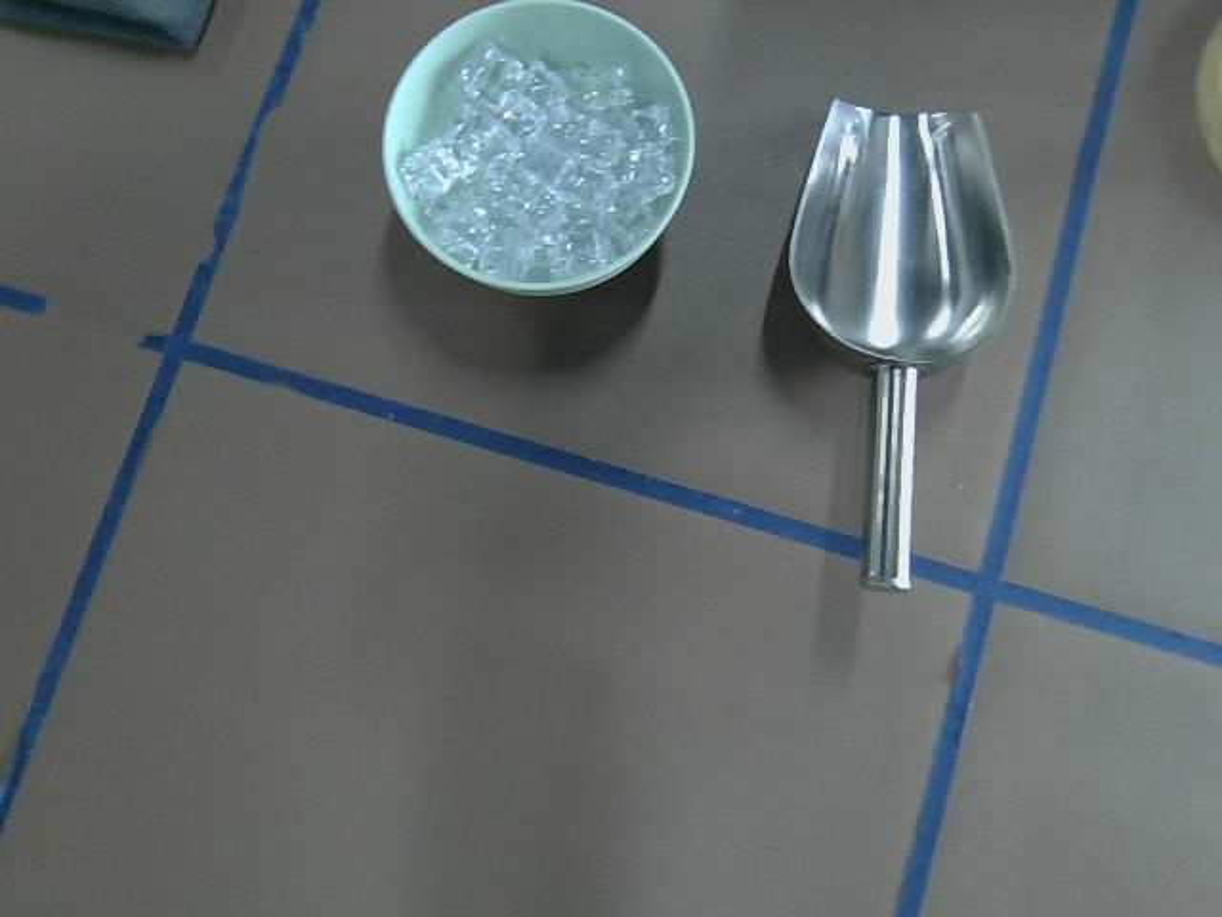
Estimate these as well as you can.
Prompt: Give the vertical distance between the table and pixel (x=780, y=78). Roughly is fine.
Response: approx. 0 cm

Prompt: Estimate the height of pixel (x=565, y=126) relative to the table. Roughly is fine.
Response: approx. 3 cm

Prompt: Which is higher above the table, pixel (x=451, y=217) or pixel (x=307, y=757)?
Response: pixel (x=451, y=217)

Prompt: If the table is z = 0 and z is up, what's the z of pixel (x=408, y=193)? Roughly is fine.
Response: approx. 4 cm

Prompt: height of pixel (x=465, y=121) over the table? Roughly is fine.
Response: approx. 3 cm

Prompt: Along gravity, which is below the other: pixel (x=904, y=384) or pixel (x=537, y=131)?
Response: pixel (x=537, y=131)

